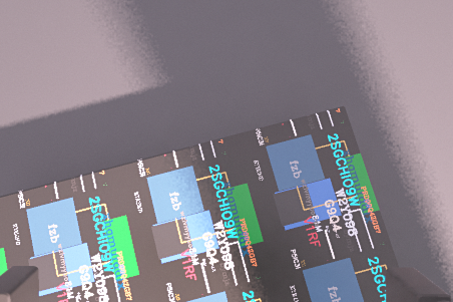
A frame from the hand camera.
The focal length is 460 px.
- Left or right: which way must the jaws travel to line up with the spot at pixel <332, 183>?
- right
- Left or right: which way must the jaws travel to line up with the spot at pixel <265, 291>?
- right
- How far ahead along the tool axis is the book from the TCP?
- 8.5 cm
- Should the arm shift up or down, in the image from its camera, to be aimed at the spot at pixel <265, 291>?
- down
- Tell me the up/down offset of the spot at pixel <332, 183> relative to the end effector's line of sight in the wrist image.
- 1.9 cm up
